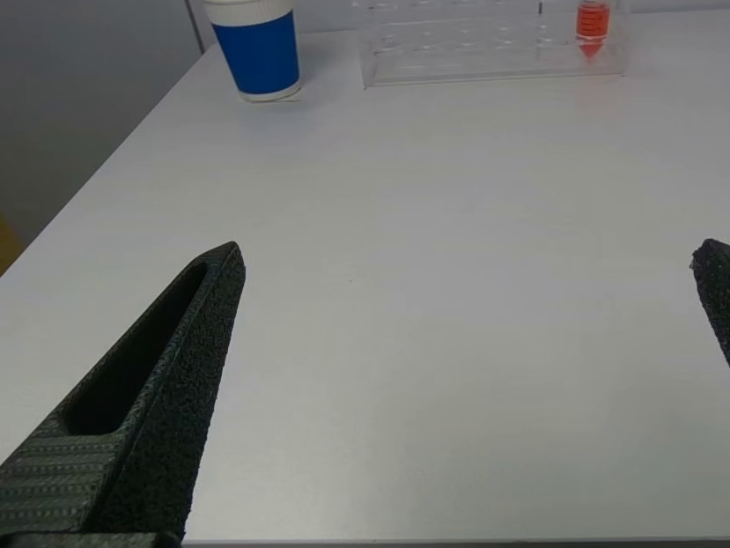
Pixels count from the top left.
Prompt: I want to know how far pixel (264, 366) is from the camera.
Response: The depth of pixel (264, 366) is 28.5 centimetres.

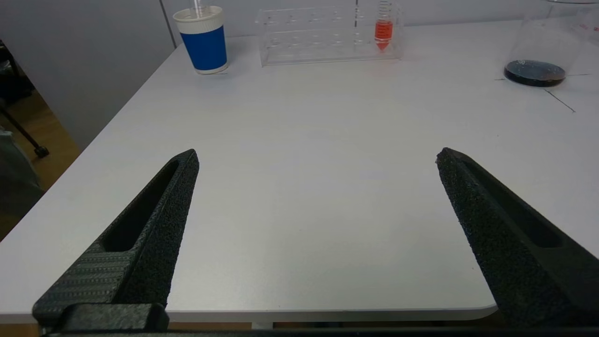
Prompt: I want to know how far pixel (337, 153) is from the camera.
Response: The depth of pixel (337, 153) is 32.9 centimetres.

